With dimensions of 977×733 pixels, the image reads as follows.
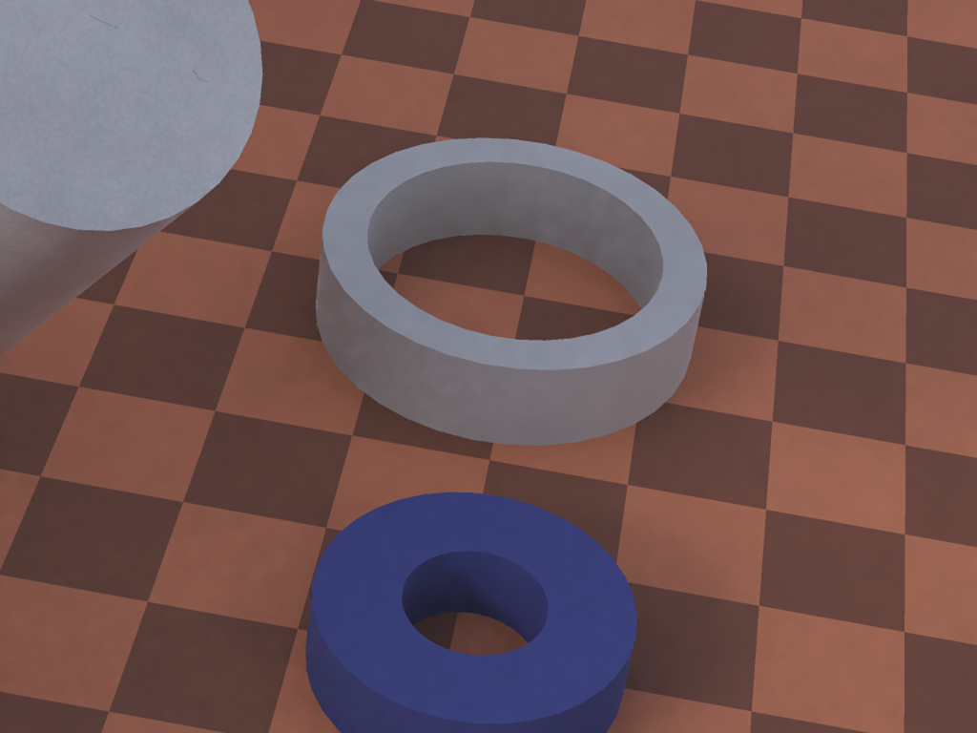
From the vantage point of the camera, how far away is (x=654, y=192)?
2.155 feet

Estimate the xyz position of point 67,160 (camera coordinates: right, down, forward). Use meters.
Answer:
(-0.072, -0.035, 0.425)

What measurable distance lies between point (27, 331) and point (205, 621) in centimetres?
8.1

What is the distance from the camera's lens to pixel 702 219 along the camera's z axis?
692 mm

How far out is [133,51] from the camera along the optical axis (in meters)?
0.436

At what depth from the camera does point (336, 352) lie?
2.039 feet

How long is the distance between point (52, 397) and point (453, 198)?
0.126m

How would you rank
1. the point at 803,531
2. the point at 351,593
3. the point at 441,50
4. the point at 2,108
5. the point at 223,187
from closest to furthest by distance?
the point at 2,108, the point at 351,593, the point at 803,531, the point at 223,187, the point at 441,50

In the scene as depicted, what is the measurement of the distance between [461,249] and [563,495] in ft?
0.326

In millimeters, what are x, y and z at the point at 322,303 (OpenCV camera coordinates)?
(-42, -16, 627)

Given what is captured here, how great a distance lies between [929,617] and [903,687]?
25 millimetres

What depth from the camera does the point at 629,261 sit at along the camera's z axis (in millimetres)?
658

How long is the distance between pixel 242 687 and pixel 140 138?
149mm

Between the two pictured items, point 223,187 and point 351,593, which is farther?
point 223,187

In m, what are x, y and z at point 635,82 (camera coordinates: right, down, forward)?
(0.044, -0.085, 0.744)

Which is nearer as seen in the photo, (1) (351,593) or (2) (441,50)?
(1) (351,593)

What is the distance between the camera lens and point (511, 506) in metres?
0.561

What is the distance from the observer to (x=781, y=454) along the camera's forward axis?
616 millimetres

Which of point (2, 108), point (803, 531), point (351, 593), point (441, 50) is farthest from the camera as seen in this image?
point (441, 50)

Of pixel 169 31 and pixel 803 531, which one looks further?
pixel 803 531

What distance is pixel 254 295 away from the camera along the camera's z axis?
0.642 meters

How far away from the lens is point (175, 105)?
0.437 meters

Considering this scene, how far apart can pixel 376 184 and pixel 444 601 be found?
13.5 cm
